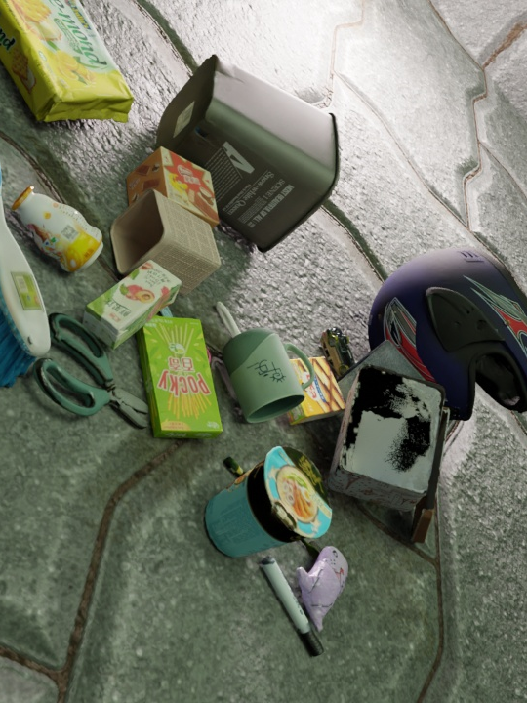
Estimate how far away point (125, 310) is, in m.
1.046
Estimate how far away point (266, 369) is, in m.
1.148
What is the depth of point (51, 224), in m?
1.011
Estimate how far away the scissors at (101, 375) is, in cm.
101.5
